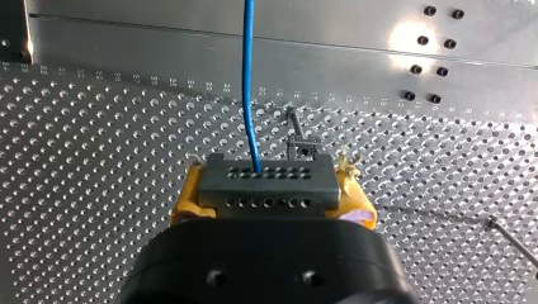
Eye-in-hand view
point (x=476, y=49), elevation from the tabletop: 0.0 inches
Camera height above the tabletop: 16.8 inches
